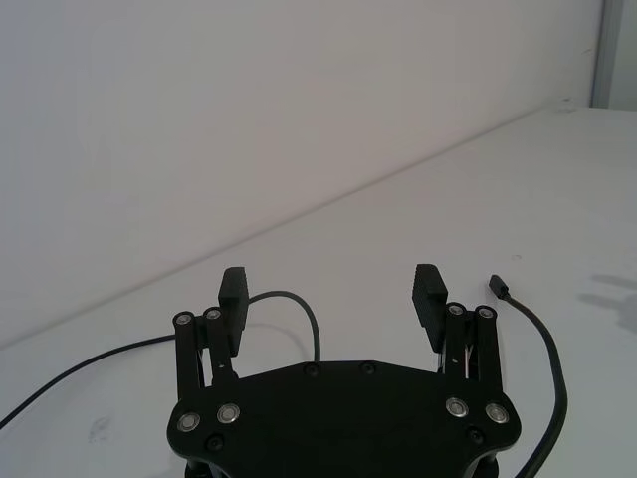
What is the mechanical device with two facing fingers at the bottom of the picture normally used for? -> Gripping and holding objects
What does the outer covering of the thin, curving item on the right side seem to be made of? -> It seems to be made of black plastic or rubber.
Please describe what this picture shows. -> A black two-fingered gripper is held over a plain white surface with black cables lying on it, next to a pale wall.
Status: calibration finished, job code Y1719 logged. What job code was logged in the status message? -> Y1719
Which is the closer of the two, the plug at (498, 285) or the surface at (364, 38)? -> The plug at (498, 285).
